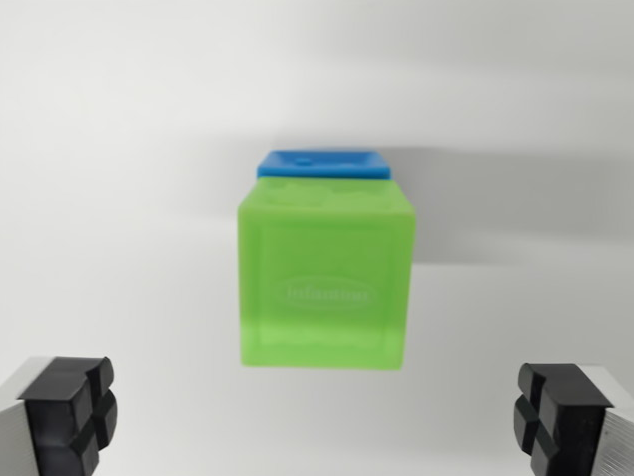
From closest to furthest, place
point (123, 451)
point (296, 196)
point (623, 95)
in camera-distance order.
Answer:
1. point (296, 196)
2. point (623, 95)
3. point (123, 451)

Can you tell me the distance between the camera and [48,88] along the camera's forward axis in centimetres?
24.8

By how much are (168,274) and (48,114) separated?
97 mm

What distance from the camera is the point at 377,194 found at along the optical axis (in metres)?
0.175

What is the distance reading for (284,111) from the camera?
9.77 inches

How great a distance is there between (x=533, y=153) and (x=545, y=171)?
11 millimetres

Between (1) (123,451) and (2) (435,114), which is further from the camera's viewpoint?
(1) (123,451)

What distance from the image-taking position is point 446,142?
0.820 ft

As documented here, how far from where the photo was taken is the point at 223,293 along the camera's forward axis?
0.277 meters

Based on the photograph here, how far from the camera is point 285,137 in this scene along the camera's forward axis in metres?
0.252

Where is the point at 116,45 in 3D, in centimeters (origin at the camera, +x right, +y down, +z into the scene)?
(-9.4, -9.0, 24.2)

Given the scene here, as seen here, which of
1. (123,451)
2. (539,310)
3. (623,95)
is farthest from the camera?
(123,451)

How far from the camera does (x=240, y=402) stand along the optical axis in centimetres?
29.6

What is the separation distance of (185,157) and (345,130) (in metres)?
0.081

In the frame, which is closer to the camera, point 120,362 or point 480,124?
point 480,124

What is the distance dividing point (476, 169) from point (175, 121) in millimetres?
151

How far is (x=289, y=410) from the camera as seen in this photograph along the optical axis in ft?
0.974

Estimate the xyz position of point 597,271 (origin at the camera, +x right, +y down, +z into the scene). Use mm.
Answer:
(148, 17, 267)

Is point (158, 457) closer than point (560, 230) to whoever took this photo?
No

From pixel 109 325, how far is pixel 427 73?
21.4cm

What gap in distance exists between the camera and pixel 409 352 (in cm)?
28.4

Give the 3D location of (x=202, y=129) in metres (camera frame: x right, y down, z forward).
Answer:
(-0.056, -0.053, 0.252)

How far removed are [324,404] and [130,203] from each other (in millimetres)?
155
